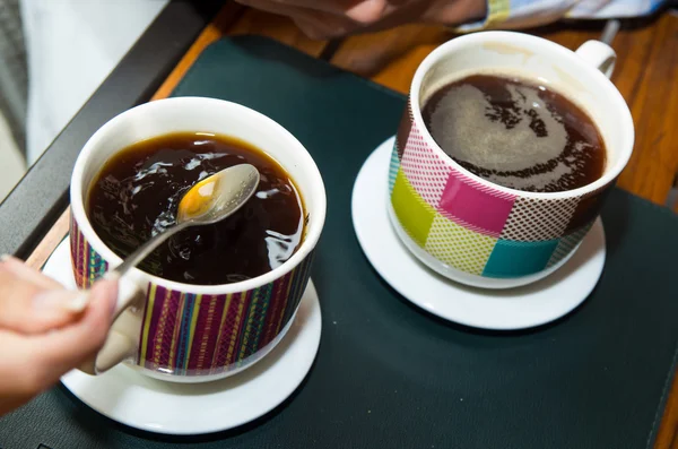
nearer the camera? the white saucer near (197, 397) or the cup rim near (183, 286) The cup rim.
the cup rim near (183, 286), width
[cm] 10.3cm.
